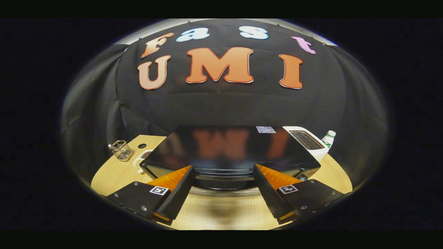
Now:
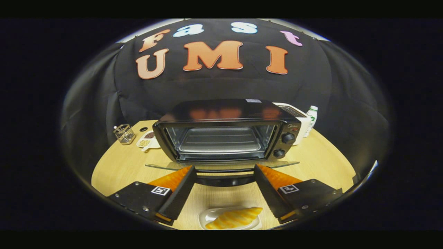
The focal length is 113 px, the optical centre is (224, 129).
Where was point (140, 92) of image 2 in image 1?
[142, 103]
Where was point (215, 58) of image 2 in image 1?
[221, 69]
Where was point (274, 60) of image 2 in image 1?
[289, 71]
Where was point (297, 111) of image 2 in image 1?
[313, 138]
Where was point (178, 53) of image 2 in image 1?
[180, 61]
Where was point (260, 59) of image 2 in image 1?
[273, 70]
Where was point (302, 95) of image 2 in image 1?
[316, 113]
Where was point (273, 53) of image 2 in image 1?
[287, 63]
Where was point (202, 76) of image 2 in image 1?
[207, 89]
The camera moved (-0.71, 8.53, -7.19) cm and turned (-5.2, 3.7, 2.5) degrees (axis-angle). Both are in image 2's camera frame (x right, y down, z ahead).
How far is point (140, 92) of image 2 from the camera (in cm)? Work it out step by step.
In image 1: (142, 103)
Lens distortion: too large to triangulate
Depth by eye ≈ 72.0 cm
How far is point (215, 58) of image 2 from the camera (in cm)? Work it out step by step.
In image 1: (221, 69)
Lens distortion: too large to triangulate
Depth by eye ≈ 60.9 cm
